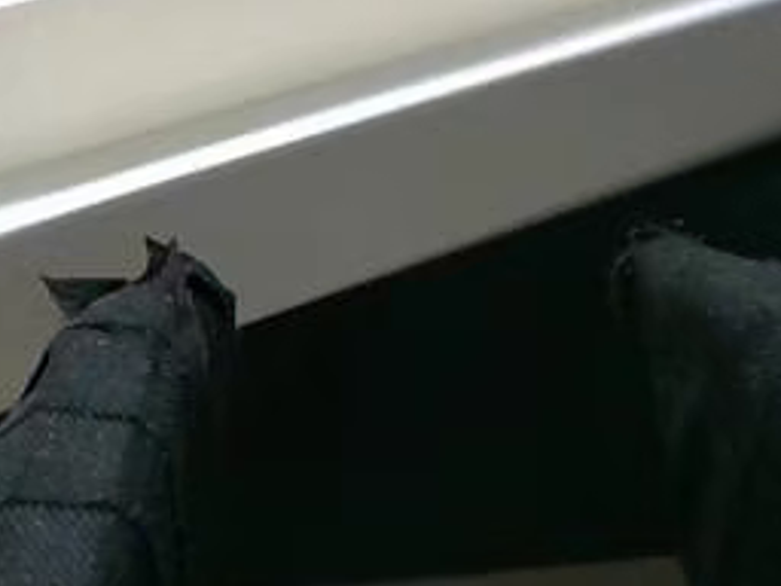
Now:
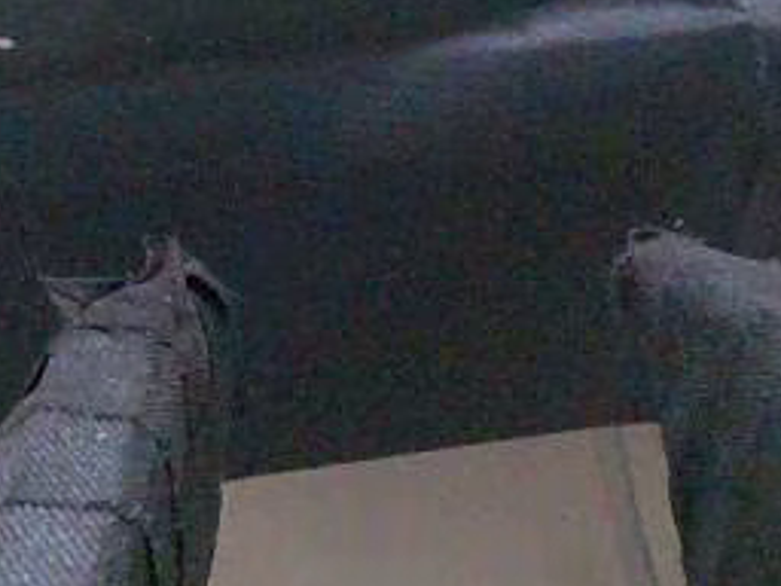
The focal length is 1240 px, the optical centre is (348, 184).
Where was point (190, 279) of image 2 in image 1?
on the gripper
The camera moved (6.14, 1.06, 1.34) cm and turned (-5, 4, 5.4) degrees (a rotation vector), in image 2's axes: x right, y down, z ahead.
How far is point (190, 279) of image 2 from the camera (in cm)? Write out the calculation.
Same point in image 1: it moves with the camera, so can't triangulate
Depth by eye: about 9.6 cm
